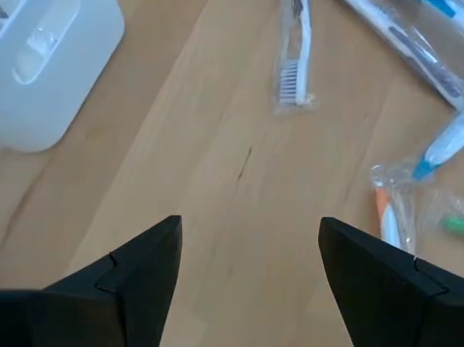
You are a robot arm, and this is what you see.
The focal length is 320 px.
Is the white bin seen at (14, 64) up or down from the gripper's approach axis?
Up

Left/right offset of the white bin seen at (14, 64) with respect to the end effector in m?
Left 0.110 meters

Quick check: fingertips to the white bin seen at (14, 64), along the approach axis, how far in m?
Approx. 0.063 meters

